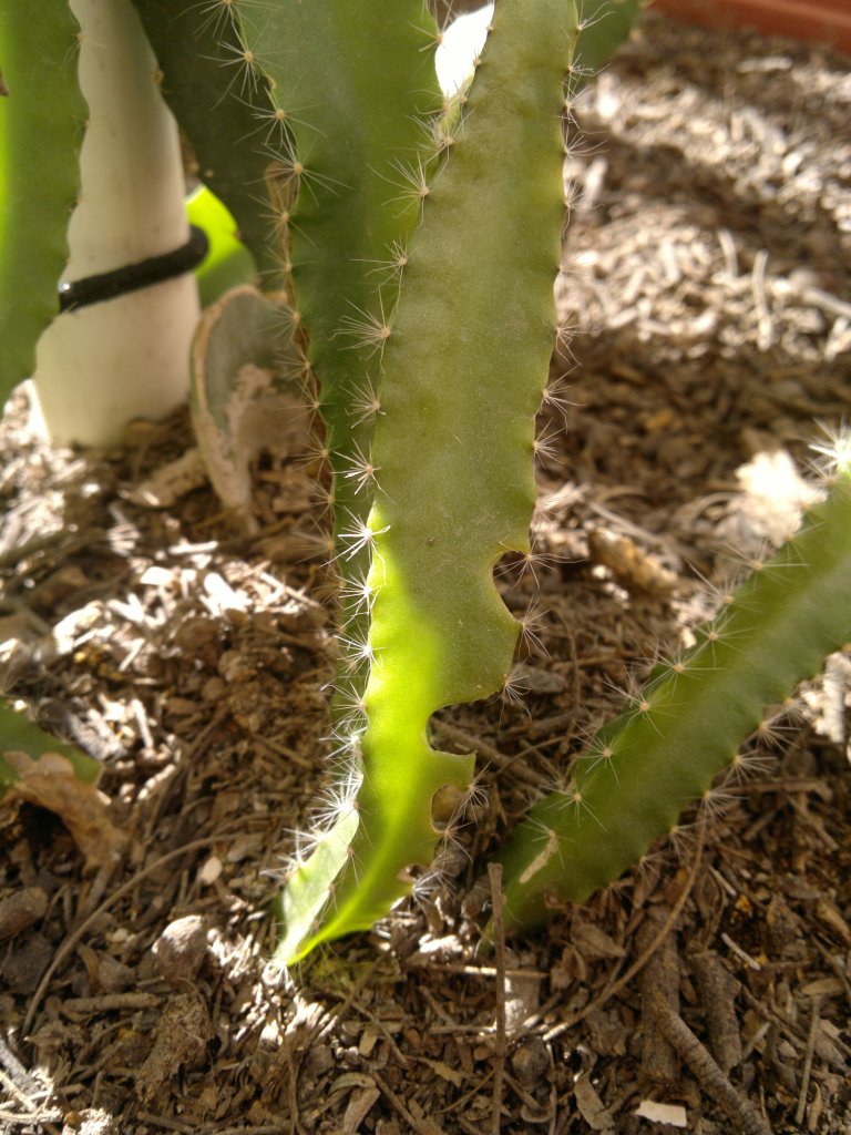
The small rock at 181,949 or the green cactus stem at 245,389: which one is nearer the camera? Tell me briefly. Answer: Should be the small rock.
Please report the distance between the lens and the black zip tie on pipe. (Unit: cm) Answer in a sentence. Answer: The depth is 34.6cm.
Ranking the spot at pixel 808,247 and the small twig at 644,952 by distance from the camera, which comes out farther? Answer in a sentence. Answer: The spot at pixel 808,247 is further away.
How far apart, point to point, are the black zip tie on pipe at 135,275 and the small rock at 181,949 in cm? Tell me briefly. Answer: Around 17.8cm, point to point.
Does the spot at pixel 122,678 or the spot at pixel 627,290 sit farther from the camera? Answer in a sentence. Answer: The more distant is the spot at pixel 627,290.
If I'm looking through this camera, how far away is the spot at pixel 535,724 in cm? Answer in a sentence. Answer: Its depth is about 30.7cm.
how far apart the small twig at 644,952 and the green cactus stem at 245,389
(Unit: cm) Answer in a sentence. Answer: My estimate is 18.2cm.
